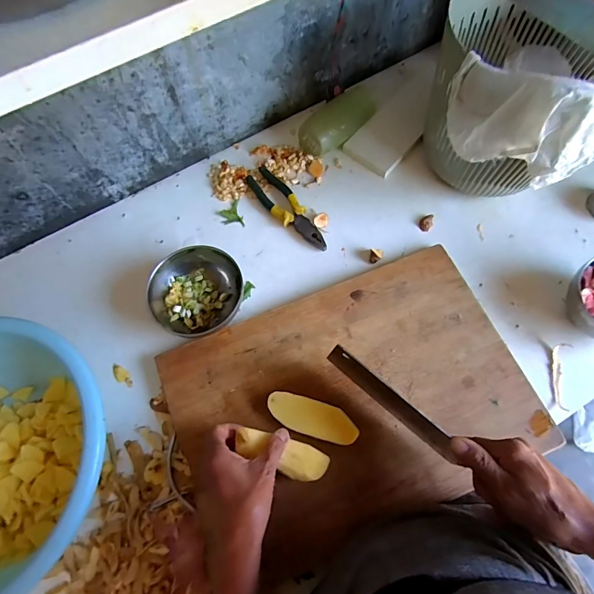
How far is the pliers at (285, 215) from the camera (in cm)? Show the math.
Edges: (258, 169), (326, 246)
Physical span across the line of sight ~ 18.1 cm
Span in the image = sqrt((326 - 258)**2 + (246 - 169)**2) = 103 px
Focal length ~ 370 px
Depth = focal length * physical span / span in the image = 370 * 18.1 / 103 = 65.0 cm
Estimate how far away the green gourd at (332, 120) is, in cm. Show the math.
Edges: (303, 151), (369, 91)
Physical span across the line of sight ~ 16.4 cm
Span in the image = sqrt((369 - 303)**2 + (151 - 91)**2) = 89 px
Depth = focal length * physical span / span in the image = 370 * 16.4 / 89 = 68.2 cm
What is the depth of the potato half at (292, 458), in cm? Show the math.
Edges: (234, 440), (327, 470)
Physical span across the line of sight ~ 12.1 cm
Span in the image = sqrt((327 - 234)**2 + (470 - 440)**2) = 98 px
Depth = focal length * physical span / span in the image = 370 * 12.1 / 98 = 45.7 cm
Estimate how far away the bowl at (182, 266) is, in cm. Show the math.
Edges: (146, 291), (243, 291)
Physical span across the line of sight ~ 15.0 cm
Span in the image = 243 - 146 = 97 px
Depth = focal length * physical span / span in the image = 370 * 15.0 / 97 = 57.2 cm
